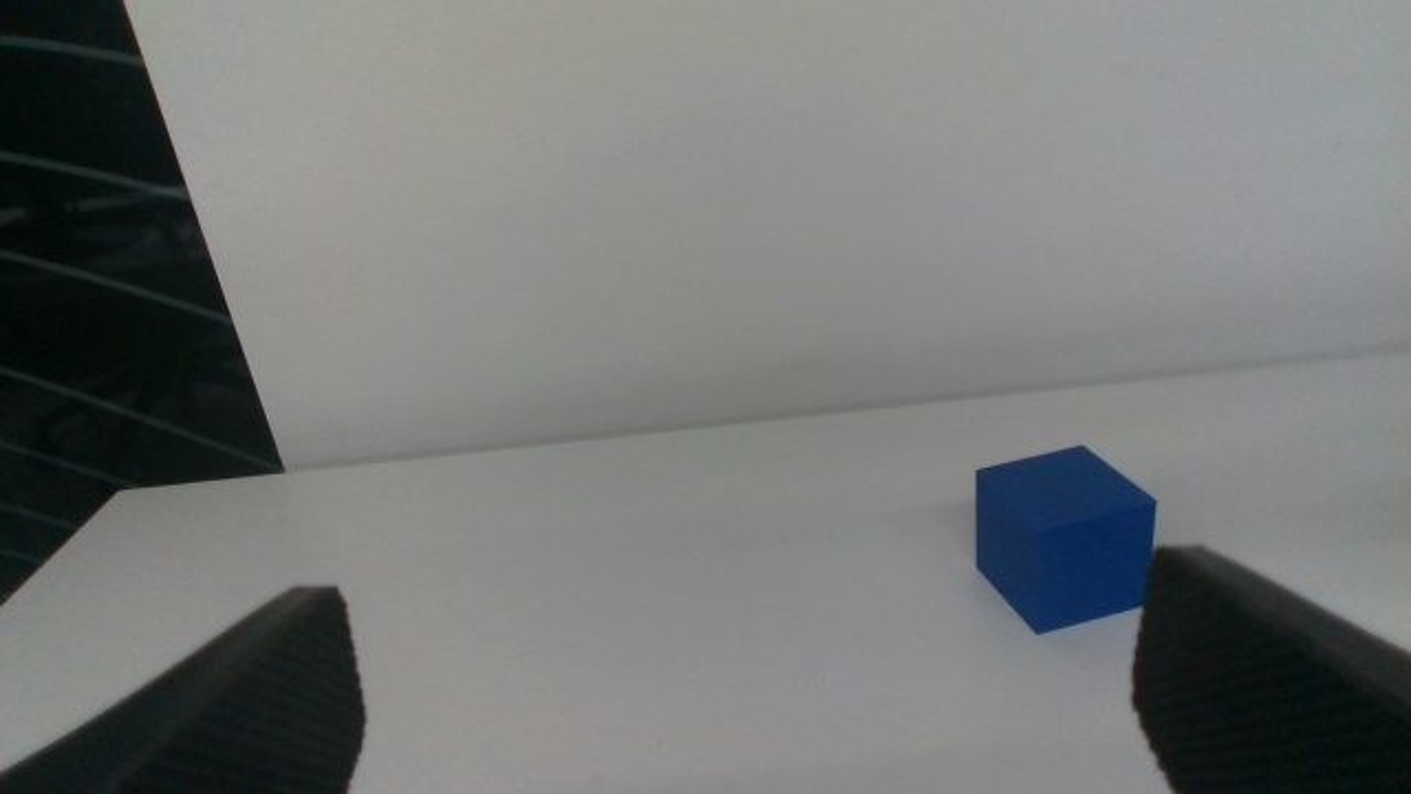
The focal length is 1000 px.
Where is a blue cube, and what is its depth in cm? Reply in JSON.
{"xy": [1065, 537], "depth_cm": 38.7}
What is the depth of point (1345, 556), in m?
0.429
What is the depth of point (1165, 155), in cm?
59.3
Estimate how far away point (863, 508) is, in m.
0.504
